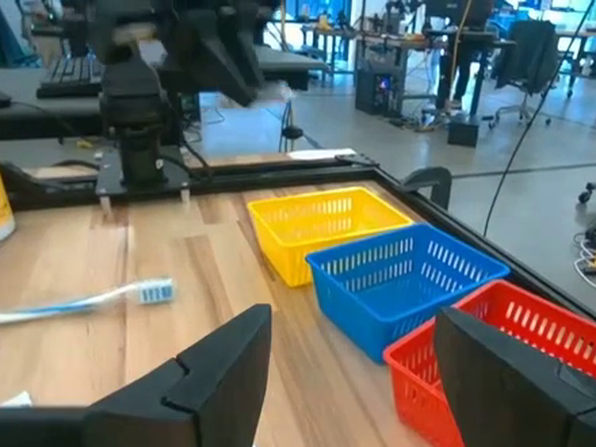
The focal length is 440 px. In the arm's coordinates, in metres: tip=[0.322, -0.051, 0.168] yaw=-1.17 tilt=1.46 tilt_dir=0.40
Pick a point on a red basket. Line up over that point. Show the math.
Red basket: pixel (584, 344)
Where the gripper would land: below the image
Gap right in the image ≈ 0.191 m
Gap up in the image ≈ 0.169 m
Image right, in the arm's axes = (cos(yaw), sin(yaw)) = (cos(-1.17), sin(-1.17)) = (0.390, -0.921)
Image up, in the arm's axes = (-sin(yaw), cos(yaw)) = (0.921, 0.390)
Move = gap right × image right + gap up × image up = 0.191 × (0.390, -0.921) + 0.169 × (0.921, 0.390) = (0.230, -0.110) m
New position = tip + move = (0.322, -0.051) + (0.230, -0.110) = (0.552, -0.161) m
Length of the move = √(0.230² + (-0.110)²) = 0.255 m
Lined up to begin with (within 0.02 m)? 0.255 ≥ 0.02, so no
